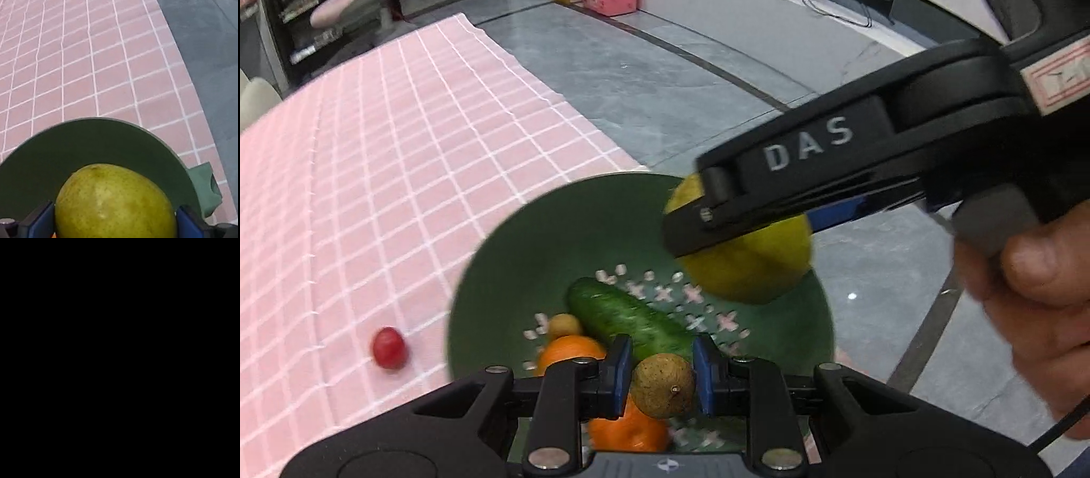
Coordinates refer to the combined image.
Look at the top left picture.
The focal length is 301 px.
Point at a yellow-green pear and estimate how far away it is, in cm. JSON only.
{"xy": [116, 224], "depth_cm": 11.3}
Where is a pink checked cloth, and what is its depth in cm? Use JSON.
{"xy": [49, 38], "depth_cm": 47.7}
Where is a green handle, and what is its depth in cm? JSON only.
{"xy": [207, 186], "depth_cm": 17.5}
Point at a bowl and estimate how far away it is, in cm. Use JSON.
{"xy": [89, 142], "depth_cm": 25.3}
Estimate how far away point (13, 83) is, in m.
0.451
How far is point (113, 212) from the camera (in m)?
0.115
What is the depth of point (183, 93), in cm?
31.8
